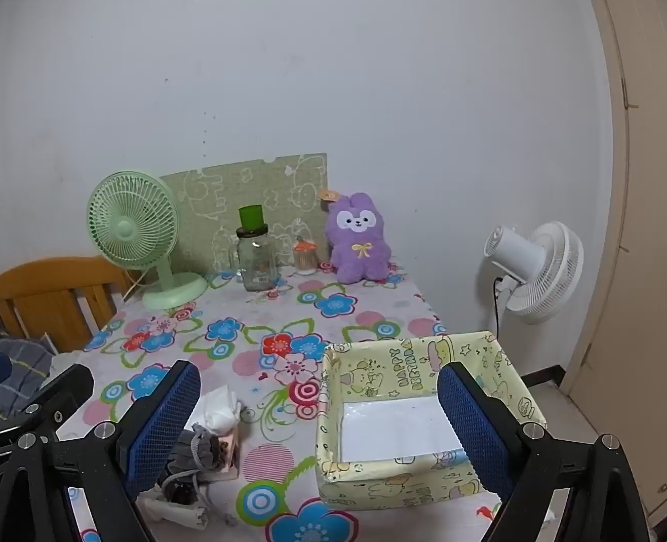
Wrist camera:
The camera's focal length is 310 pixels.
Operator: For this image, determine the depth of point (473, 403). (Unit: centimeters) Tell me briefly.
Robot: Point (473, 403) has a depth from the camera of 8.4cm.
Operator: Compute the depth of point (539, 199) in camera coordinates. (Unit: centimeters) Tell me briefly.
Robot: Relative to the camera, point (539, 199) sits at a depth of 82.0cm.
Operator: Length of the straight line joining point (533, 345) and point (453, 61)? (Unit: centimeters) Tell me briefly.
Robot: The real-world distance between point (533, 345) and point (453, 61) is approximately 106.2cm.
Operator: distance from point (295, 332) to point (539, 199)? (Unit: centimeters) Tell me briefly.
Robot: distance from point (295, 332) to point (539, 199) is roughly 84.8cm
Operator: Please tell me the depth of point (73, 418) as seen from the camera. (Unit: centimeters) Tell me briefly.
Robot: The camera sees point (73, 418) at a depth of 31.3cm.
